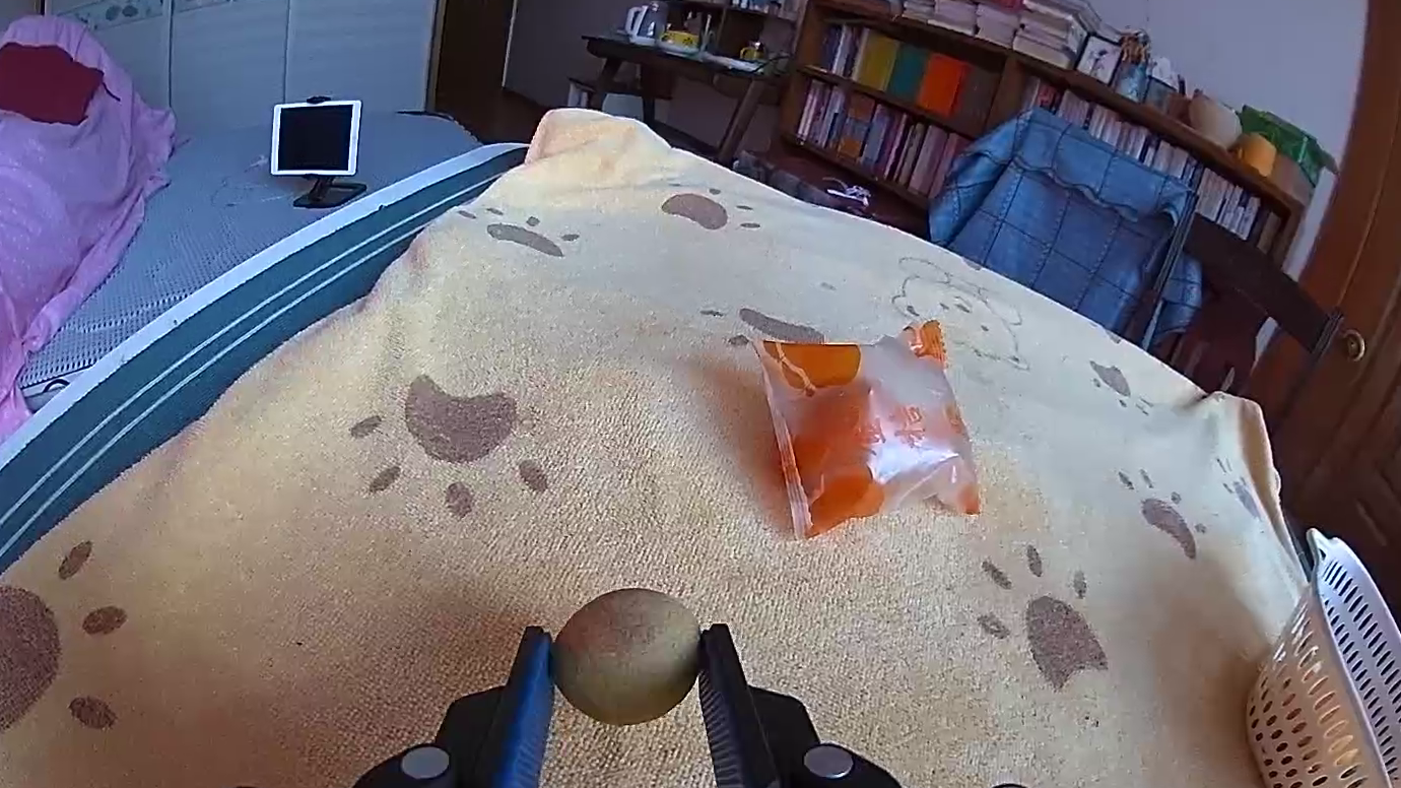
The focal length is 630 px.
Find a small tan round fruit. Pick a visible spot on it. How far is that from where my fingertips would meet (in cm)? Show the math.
Where the fingertips would meet: at (625, 648), depth ≈ 13.1 cm
Small tan round fruit: at (628, 655), depth ≈ 11.2 cm
Ahead = object depth - fingertip depth = 11.2 - 13.1 = -1.9 cm
Right of the fingertips ≈ 0.1 cm
Down from the fingertips ≈ -0.4 cm
Total distance = √(ahead² + right² + down²) = √((-1.9)² + 0.1² + (-0.4)²) = 1.9 cm
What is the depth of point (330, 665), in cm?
14.1
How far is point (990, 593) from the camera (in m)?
0.198
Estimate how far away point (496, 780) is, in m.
0.074
